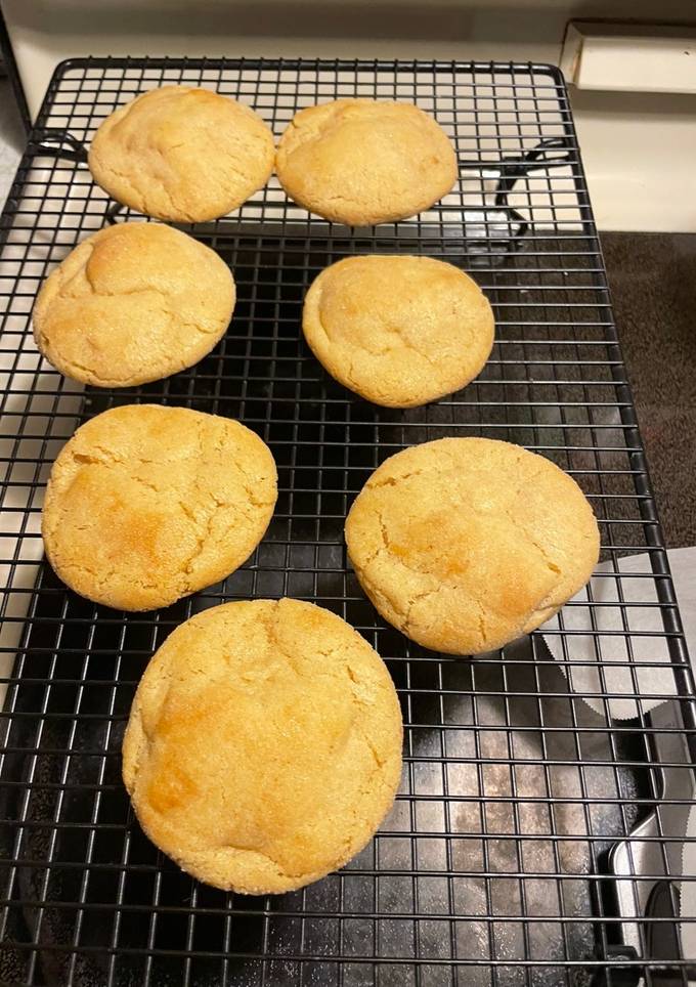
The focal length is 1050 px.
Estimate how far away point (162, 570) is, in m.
0.377
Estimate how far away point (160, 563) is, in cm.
37.7
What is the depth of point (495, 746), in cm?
41.3
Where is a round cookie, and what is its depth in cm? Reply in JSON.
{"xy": [262, 744], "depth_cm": 33.3}
